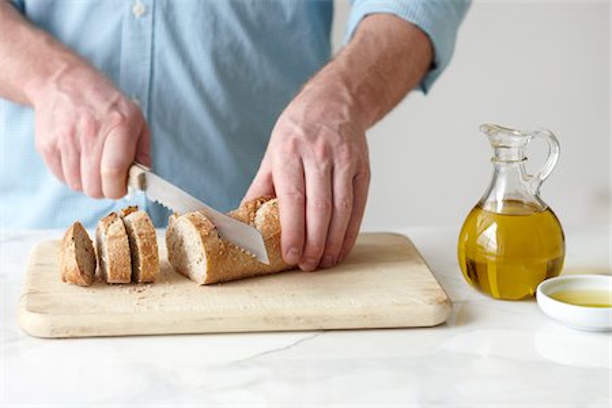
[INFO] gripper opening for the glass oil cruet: 0.09 m
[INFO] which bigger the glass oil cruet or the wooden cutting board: the wooden cutting board
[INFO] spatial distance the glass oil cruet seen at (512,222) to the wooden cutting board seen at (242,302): 0.26 m
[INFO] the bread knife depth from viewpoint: 1.54 m
